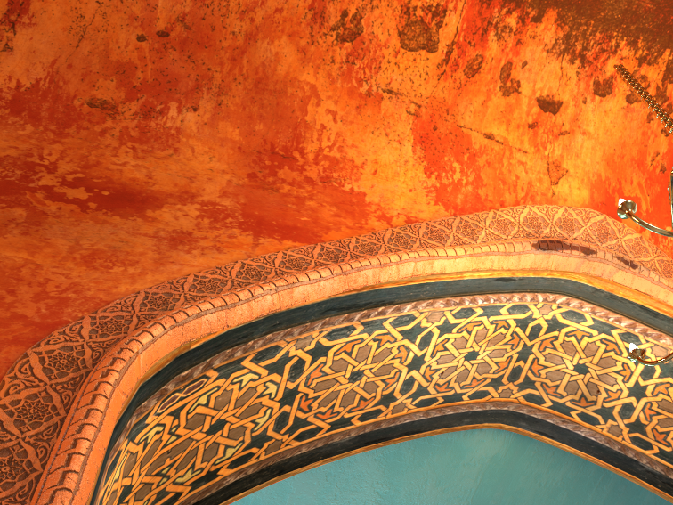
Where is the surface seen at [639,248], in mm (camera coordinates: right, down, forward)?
(1597, -29, 3821)

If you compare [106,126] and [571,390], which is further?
[571,390]

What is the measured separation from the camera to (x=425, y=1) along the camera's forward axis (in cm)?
391

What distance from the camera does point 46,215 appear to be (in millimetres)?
3095

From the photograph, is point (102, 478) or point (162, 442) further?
point (162, 442)

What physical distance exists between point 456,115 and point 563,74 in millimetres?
658

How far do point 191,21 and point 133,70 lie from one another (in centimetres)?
36

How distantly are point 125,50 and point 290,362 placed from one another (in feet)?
5.33

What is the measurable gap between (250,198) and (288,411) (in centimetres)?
95

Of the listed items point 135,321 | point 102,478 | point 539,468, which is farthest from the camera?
point 539,468

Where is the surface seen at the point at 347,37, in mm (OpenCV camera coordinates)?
(50, -1069, 3923)

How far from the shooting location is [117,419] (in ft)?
7.83

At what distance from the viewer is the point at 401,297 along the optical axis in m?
3.41

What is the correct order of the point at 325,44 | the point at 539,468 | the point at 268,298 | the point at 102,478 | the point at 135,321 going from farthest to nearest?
1. the point at 539,468
2. the point at 325,44
3. the point at 268,298
4. the point at 135,321
5. the point at 102,478

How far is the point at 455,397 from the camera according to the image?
13.3 ft

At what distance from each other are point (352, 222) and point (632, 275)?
1.47 meters

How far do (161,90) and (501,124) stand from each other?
1649mm

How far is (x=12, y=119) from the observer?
3.52 metres

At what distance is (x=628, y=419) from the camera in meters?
4.03

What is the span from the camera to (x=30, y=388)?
7.67ft

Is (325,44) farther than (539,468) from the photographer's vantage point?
No

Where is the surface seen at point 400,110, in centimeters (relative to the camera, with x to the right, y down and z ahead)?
(32, -72, 393)

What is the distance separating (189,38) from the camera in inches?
150
